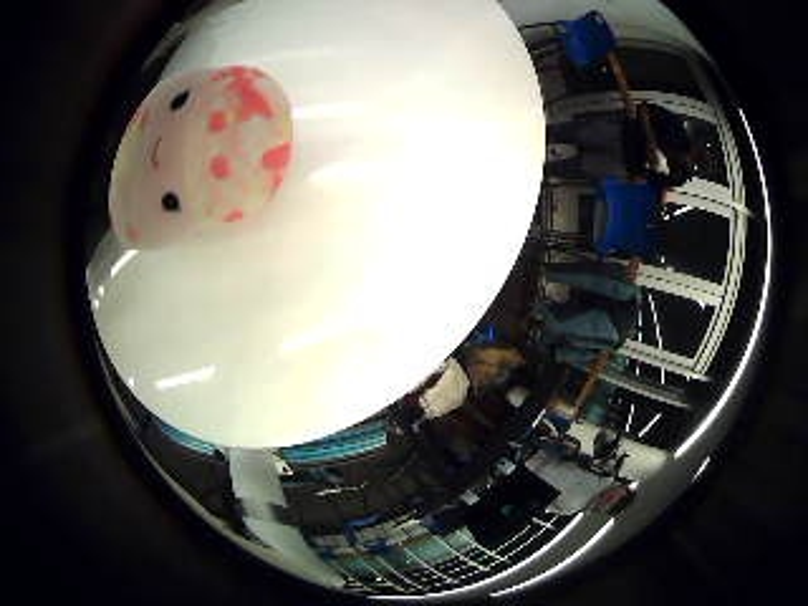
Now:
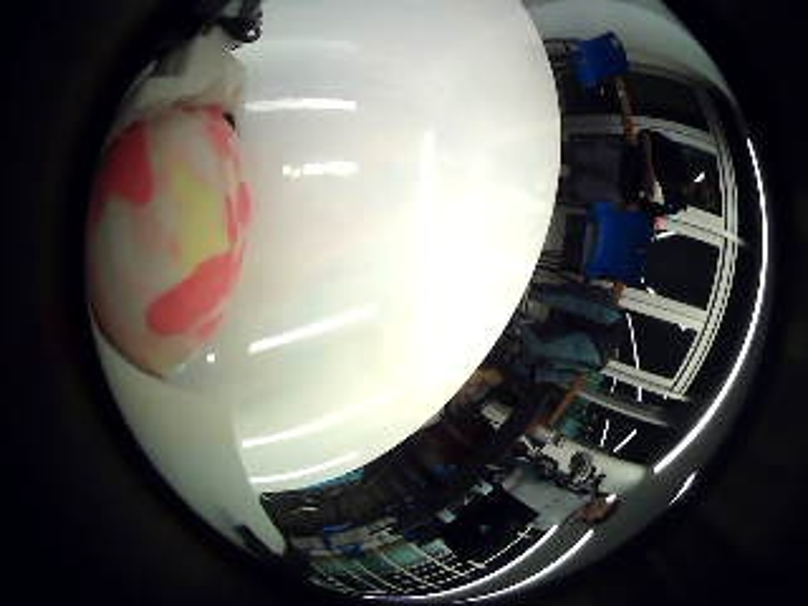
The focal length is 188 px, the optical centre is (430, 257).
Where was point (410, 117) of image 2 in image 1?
[406, 120]
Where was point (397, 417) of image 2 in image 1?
[414, 351]
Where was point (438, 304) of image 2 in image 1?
[438, 247]
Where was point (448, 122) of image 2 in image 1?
[432, 120]
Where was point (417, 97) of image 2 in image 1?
[409, 106]
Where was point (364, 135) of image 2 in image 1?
[379, 135]
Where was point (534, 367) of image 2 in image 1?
[553, 347]
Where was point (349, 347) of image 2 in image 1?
[376, 272]
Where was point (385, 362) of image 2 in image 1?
[401, 290]
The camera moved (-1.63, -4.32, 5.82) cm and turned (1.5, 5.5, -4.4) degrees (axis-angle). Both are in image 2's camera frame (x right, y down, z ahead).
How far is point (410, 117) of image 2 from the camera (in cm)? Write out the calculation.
Same point in image 1: (406, 120)
Lens distortion: too large to triangulate
Depth: about 10.0 cm
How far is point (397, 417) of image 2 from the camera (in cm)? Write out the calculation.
Same point in image 1: (414, 351)
Lens distortion: too large to triangulate
Depth: about 15.1 cm
